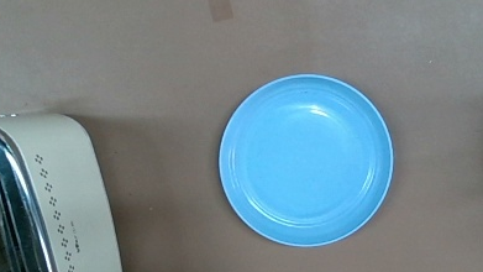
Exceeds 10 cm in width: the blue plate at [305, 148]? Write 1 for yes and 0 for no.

1

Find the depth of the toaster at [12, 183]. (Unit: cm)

The estimated depth of the toaster at [12, 183] from the camera is 39.7 cm.

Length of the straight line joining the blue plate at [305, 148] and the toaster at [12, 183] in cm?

Straight-line distance, the blue plate at [305, 148] to the toaster at [12, 183]: 31.1 cm.

